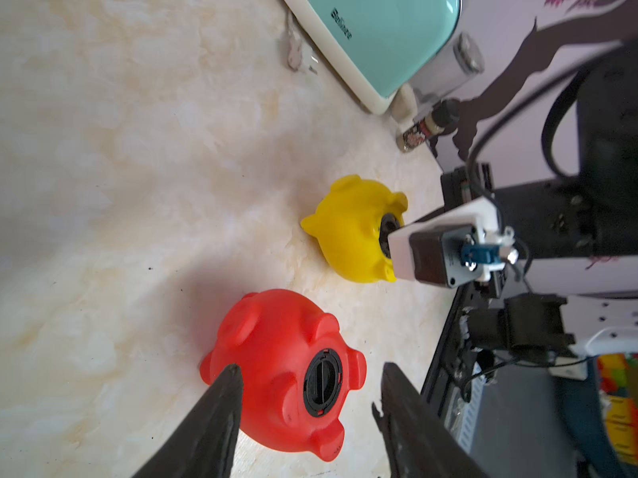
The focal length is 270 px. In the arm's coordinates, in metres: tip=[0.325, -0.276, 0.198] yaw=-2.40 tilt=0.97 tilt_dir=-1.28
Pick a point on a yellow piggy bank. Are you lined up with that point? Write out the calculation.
Yellow piggy bank: pixel (359, 211)
Spot straight below the gripper: (195, 356)
Error right in the image ≈ 0.128 m
Error up in the image ≈ 0.131 m
Image right, in the arm's axes = (cos(yaw), sin(yaw)) = (cos(-2.40), sin(-2.40)) = (-0.737, -0.675)
Image up, in the arm's axes = (-sin(yaw), cos(yaw)) = (0.675, -0.737)
Move = error right × image right + error up × image up = 0.128 × (-0.737, -0.675) + 0.131 × (0.675, -0.737) = (-0.006, -0.183) m
New position = tip + move = (0.325, -0.276) + (-0.006, -0.183) = (0.319, -0.459) m
Length of the move = √((-0.006)² + (-0.183)²) = 0.183 m
Lined up (within 0.02 m)? 0.183 ≥ 0.02, so no
